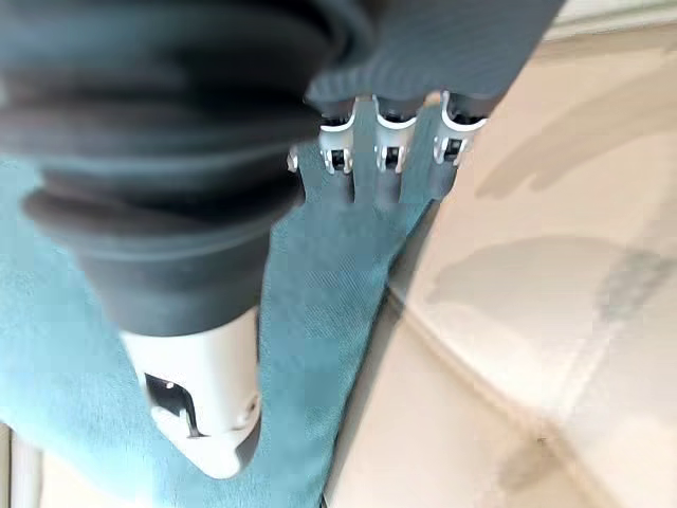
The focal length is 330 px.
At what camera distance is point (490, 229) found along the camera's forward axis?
0.206 metres

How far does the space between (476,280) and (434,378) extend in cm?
7.2

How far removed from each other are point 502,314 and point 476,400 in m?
0.053

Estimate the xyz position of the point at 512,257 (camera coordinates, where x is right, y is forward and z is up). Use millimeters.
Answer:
(107, 189, 7)

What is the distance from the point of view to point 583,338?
150 mm

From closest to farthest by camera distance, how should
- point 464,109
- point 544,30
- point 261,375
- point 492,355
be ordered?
point 544,30
point 464,109
point 492,355
point 261,375

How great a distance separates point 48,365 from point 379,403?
9.86 inches

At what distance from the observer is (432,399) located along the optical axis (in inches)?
8.86

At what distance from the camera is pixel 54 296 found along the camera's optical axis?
23.5 centimetres

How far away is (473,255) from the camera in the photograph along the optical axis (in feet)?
0.702

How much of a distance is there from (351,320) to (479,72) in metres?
0.205

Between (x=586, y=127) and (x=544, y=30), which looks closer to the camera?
(x=544, y=30)

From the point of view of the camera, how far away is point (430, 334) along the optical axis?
0.235 m

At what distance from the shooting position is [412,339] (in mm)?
250

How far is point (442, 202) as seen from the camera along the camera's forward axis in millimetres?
244

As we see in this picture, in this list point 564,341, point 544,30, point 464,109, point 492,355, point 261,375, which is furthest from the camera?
point 261,375

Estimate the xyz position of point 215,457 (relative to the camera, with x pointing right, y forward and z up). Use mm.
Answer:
(-24, 75, -42)

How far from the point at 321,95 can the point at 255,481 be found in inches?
12.02

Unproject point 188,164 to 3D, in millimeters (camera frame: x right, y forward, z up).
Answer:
(-18, 45, 14)

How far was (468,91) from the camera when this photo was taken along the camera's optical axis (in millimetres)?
74

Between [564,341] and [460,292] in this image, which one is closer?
[564,341]

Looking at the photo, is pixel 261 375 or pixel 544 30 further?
pixel 261 375

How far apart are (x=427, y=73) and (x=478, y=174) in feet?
0.577
